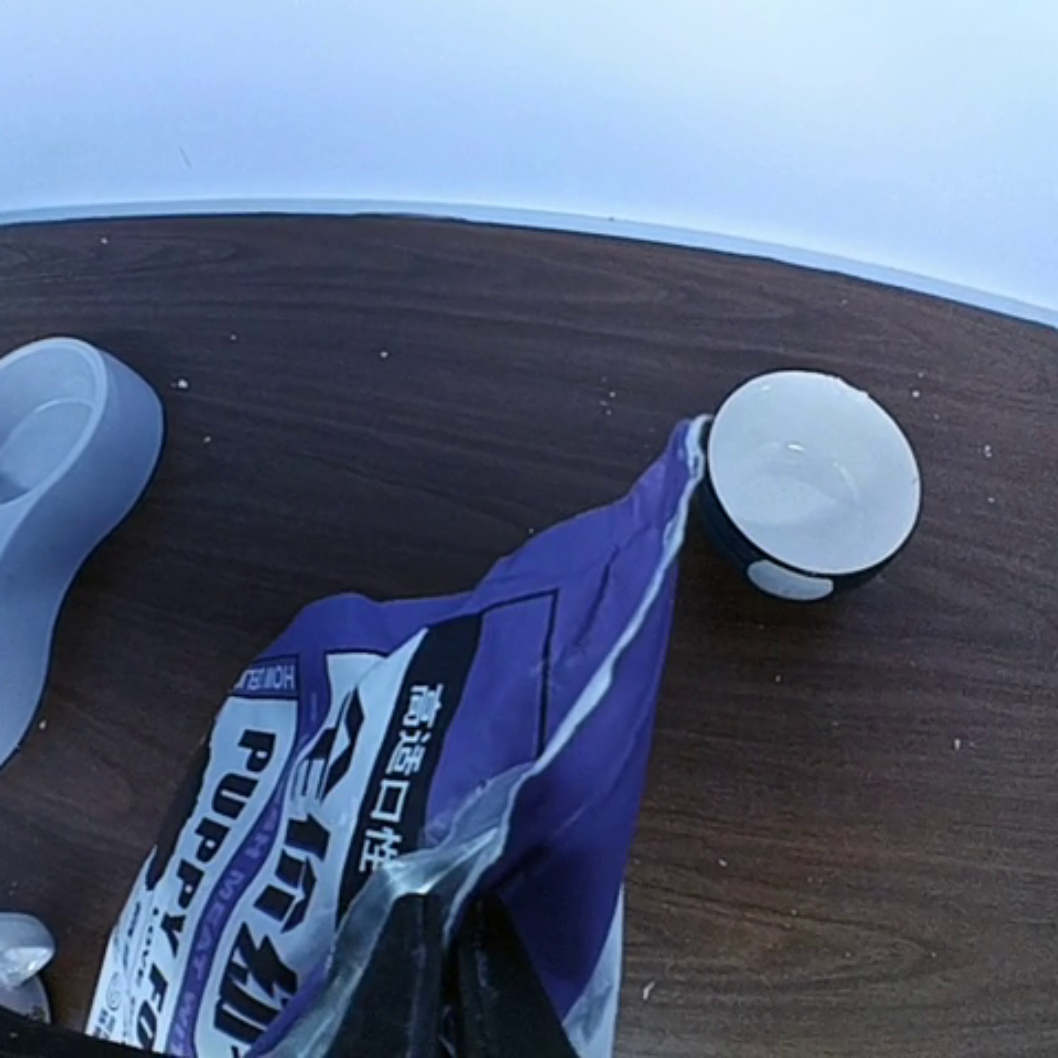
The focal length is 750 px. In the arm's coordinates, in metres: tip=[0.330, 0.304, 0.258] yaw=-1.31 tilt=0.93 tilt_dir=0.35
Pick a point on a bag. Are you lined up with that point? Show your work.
Bag: at (444, 748)
Going straight down, the gripper lands at: (519, 911)
Gap right in the picture ≈ -0.002 m
Gap up in the picture ≈ 0.028 m
Picture right, in the arm's axes = (cos(yaw), sin(yaw)) = (cos(-1.31), sin(-1.31)) = (0.258, -0.966)
Picture up, in the arm's axes = (-sin(yaw), cos(yaw)) = (0.966, 0.258)
Move = gap right × picture right + gap up × picture up = -0.002 × (0.258, -0.966) + 0.028 × (0.966, 0.258) = (0.027, 0.009) m
New position = tip + move = (0.330, 0.304) + (0.027, 0.009) = (0.357, 0.313) m
Length of the move = √(0.027² + 0.009²) = 0.028 m
Lined up (within 0.02 m)? 0.028 ≥ 0.02, so no
